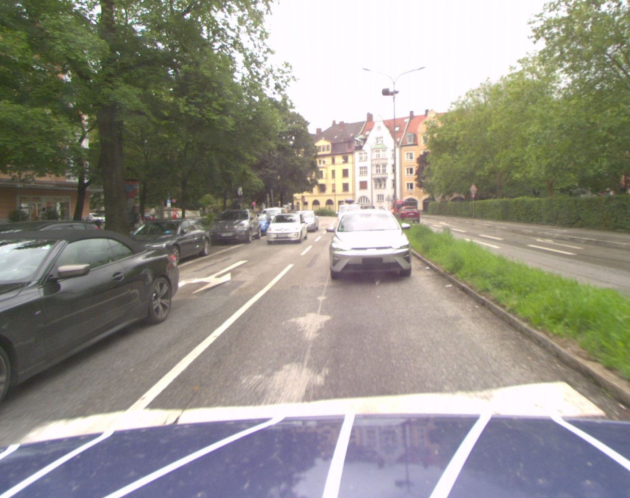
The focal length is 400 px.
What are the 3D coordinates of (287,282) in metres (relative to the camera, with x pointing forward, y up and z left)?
(9.66, -0.75, 0.59)

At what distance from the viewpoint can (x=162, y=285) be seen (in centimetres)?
602

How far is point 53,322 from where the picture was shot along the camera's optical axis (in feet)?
13.3

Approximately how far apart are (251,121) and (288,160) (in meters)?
36.7

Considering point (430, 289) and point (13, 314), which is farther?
point (430, 289)

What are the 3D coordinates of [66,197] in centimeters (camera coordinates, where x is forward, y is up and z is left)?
(3961, 495, 2286)

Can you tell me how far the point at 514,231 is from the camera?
23.7 m

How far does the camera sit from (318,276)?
33.6ft

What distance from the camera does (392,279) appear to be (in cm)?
945

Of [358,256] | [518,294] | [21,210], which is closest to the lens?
[518,294]

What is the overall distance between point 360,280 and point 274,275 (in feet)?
8.96

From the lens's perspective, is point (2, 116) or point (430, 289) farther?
point (2, 116)

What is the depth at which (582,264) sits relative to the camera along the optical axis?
433 inches

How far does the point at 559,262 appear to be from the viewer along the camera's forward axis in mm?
11482

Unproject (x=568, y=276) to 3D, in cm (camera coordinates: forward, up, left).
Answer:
(908, -66, -602)

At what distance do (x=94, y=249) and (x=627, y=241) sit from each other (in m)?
19.4

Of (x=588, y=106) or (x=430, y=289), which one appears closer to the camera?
(x=430, y=289)

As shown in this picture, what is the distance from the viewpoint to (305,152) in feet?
187

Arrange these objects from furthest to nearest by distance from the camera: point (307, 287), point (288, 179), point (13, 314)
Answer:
point (288, 179), point (307, 287), point (13, 314)

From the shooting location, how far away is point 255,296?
822 cm

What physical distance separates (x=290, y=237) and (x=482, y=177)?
31.5 meters

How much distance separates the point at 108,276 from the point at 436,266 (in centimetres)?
721

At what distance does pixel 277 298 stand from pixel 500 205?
3164 cm
